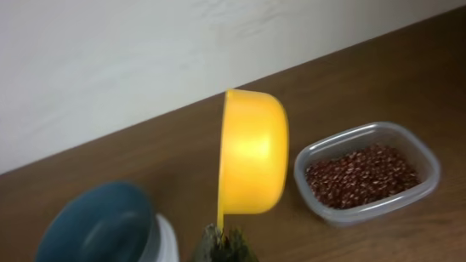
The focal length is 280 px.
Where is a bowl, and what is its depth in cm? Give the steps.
Pixel: (388, 133)
Edge pixels: (302, 196), (427, 148)
Apparent span = √((427 − 302)² + (196 − 148)²) = 134 px
Real span ≈ 16.5 cm
Depth = focal length × real span ÷ apparent span = 280 × 16.5 ÷ 134 = 34.5 cm
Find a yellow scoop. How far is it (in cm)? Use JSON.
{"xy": [254, 133], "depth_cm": 9.6}
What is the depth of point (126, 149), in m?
0.61
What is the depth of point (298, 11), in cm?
55.6
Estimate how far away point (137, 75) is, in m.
0.58
